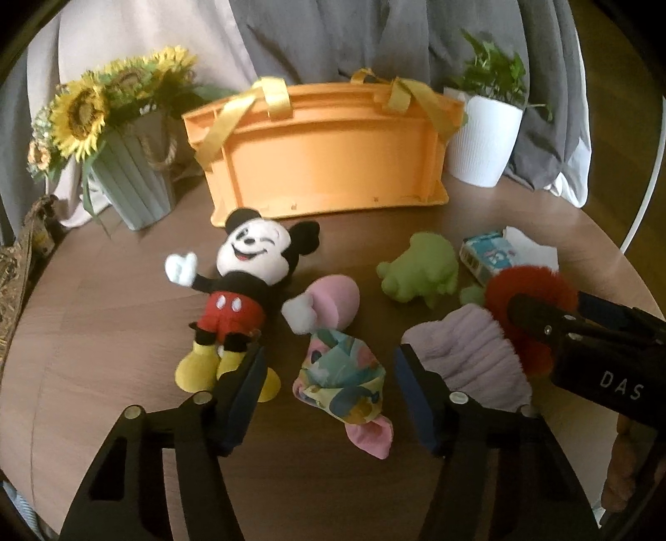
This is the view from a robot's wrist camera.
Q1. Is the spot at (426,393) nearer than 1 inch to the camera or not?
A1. no

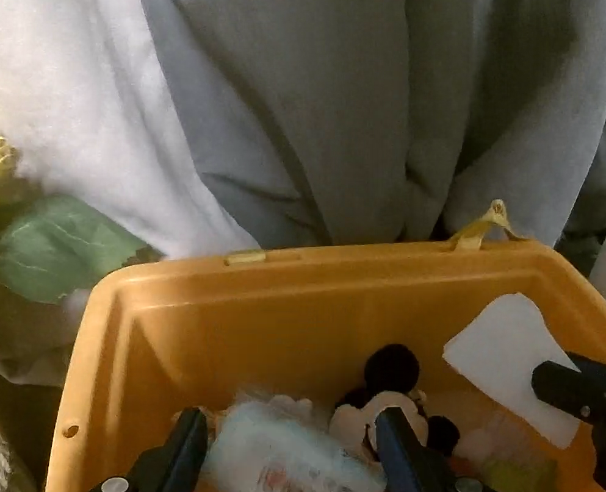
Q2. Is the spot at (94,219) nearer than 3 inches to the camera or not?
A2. no

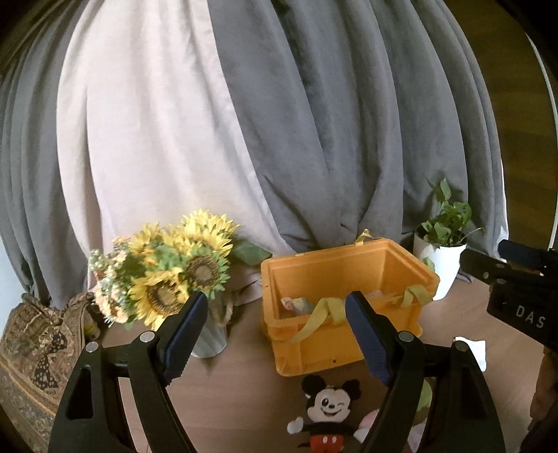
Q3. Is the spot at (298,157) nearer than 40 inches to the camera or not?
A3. yes

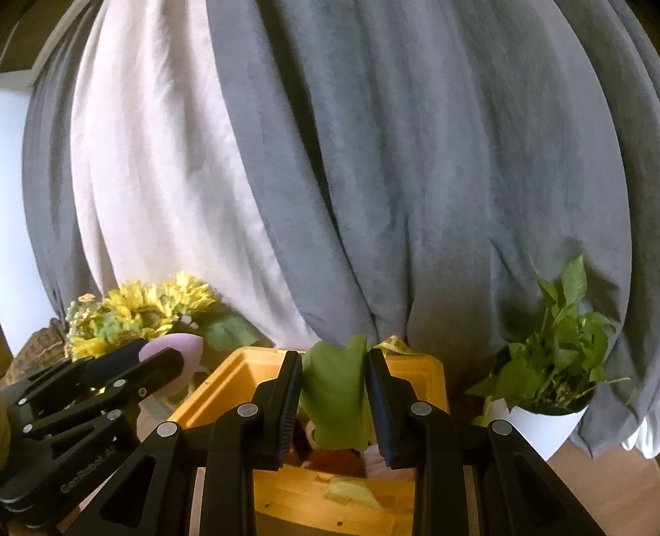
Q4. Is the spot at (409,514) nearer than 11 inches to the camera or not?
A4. yes

